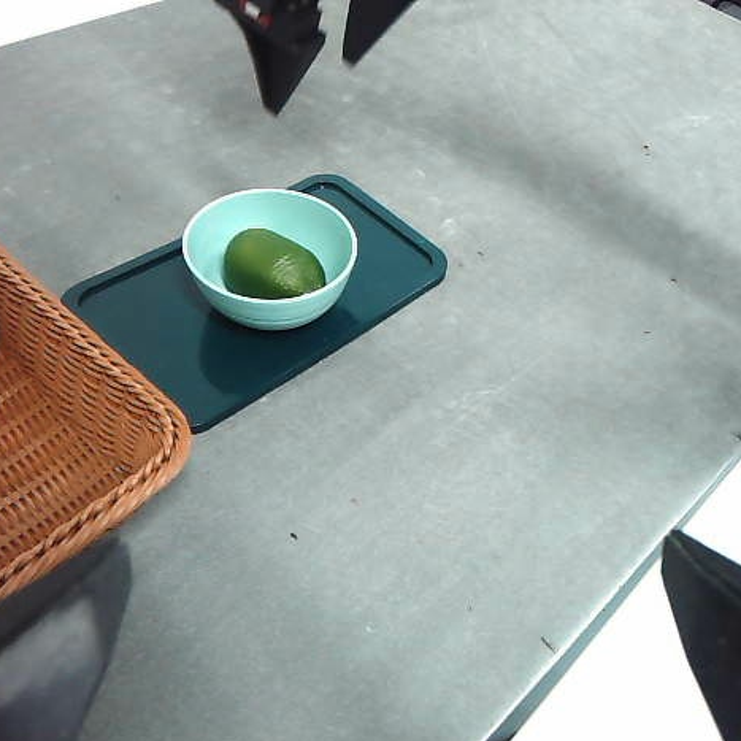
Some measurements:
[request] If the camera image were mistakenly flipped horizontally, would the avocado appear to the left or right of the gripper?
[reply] right
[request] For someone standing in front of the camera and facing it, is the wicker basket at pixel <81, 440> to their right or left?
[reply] right
